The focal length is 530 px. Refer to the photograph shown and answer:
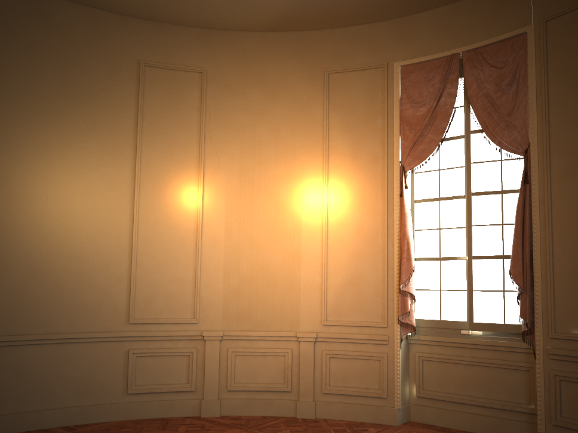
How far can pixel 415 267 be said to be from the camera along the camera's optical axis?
555 cm

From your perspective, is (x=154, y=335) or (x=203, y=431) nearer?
(x=203, y=431)

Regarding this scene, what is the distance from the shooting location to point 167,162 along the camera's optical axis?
229 inches

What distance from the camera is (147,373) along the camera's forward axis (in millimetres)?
5491

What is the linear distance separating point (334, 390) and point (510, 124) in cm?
315

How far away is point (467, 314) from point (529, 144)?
5.62ft

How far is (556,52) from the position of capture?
458 cm

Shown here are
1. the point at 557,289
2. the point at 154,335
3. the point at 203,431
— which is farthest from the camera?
the point at 154,335

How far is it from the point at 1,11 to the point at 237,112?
2419 millimetres

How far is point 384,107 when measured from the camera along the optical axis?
5661 millimetres

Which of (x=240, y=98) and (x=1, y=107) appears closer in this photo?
(x=1, y=107)

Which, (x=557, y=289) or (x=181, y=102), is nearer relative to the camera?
(x=557, y=289)

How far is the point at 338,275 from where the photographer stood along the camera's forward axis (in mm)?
5624

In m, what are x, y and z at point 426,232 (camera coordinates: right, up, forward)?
(1.45, -0.17, 5.52)

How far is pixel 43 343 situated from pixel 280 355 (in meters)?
2.33

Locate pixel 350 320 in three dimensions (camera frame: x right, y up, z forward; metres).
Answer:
(0.64, -1.10, 5.52)

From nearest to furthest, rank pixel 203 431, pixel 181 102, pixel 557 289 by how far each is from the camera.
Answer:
pixel 557 289 < pixel 203 431 < pixel 181 102

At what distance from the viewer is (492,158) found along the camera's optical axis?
5.09 metres

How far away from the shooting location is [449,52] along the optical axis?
5.36 meters

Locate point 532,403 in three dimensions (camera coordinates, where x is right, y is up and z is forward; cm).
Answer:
(220, -169, 464)

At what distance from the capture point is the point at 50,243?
5248 mm

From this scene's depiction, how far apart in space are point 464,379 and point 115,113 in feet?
14.7

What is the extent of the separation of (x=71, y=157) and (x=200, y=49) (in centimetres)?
185
